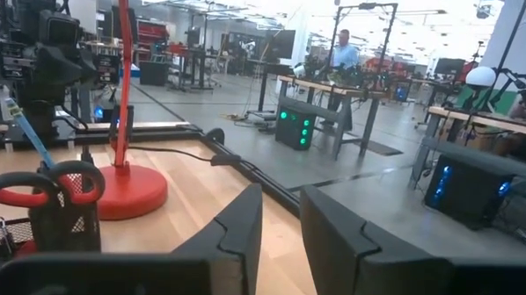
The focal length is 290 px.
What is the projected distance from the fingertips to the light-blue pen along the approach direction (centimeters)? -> 18.7
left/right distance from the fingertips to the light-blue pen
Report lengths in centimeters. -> 23.5 to the left
